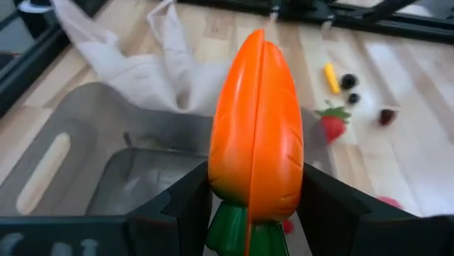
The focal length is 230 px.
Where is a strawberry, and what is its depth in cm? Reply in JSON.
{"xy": [335, 116], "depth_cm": 26.4}
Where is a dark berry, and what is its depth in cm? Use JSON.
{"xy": [349, 81], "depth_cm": 33.7}
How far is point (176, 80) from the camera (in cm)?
27.1
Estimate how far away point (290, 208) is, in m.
0.081
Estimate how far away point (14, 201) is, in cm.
13.0
